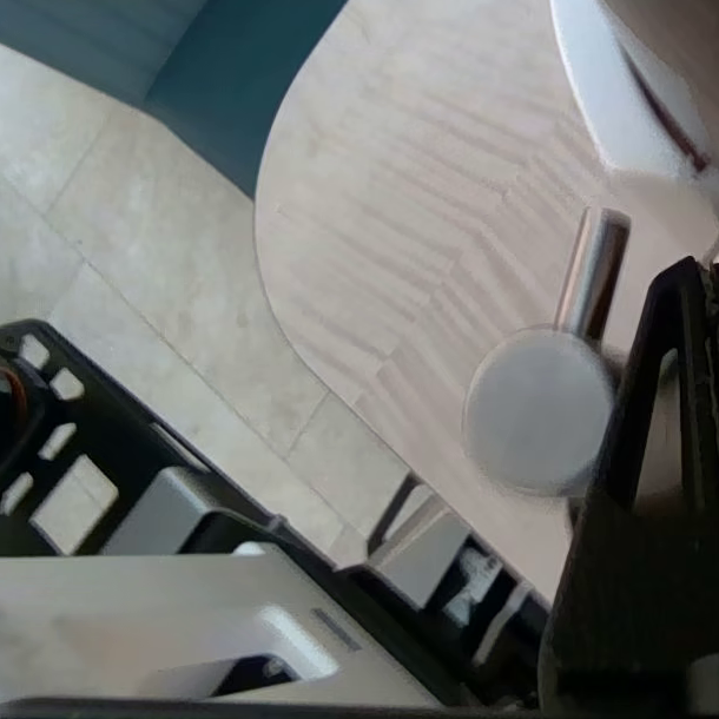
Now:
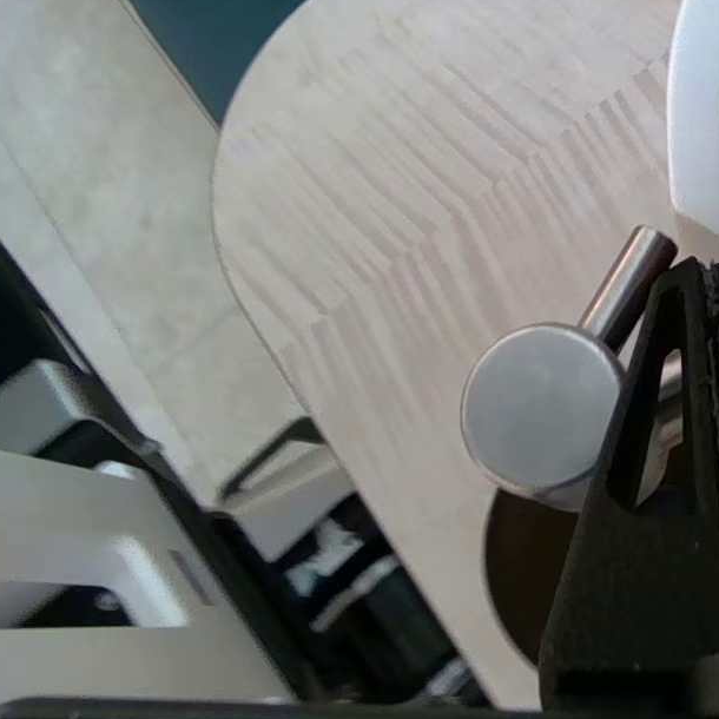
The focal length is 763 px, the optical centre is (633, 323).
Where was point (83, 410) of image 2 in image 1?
[210, 504]
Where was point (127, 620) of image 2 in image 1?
[289, 677]
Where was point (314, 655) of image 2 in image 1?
[469, 677]
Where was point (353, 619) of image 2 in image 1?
[514, 637]
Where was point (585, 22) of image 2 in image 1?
[547, 15]
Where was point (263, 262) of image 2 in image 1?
[319, 328]
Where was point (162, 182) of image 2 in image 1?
[246, 280]
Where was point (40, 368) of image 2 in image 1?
[166, 476]
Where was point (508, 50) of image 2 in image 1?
[483, 64]
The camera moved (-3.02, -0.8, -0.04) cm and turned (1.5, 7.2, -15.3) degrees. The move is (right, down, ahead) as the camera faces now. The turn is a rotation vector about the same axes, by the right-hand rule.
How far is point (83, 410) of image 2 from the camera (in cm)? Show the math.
In image 1: (210, 504)
Lens distortion: small
Corrected for the turn = (210, 504) rotated by (-1.5, -7.2, 15.3) degrees = (33, 399)
Disparity in x = 33 - 83 = -50 px
Pixels from centre = 33 - 633 = -600 px
Depth = (focal length * move right - pixels from centre * move ahead) / disparity = (763 * (-3.02) - (-600) * (-0.04)) / (-50) = (-2304.26 - 24) / (-50) = -2328.26 / (-50) = 46.6 cm
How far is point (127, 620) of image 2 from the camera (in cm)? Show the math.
In image 1: (289, 677)
Lens distortion: small
Corrected for the turn = (289, 677) rotated by (-1.5, -7.2, 15.3) degrees = (68, 603)
Disparity in x = 68 - 127 = -59 px
Pixels from centre = 68 - 633 = -565 px
Depth = (focal length * move right - pixels from centre * move ahead) / disparity = (763 * (-3.02) - (-565) * (-0.04)) / (-59) = (-2304.26 - 22.6) / (-59) = -2326.86 / (-59) = 39.4 cm
